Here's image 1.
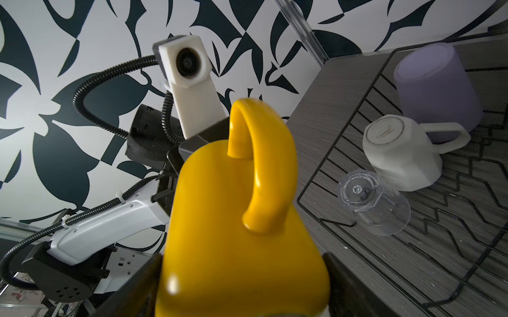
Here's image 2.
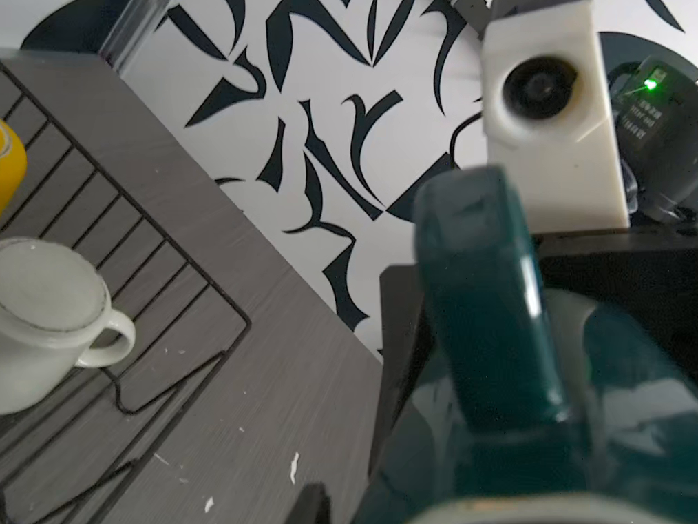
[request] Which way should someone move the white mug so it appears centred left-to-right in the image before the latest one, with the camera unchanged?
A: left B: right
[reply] A
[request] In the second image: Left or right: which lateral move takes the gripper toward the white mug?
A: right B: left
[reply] B
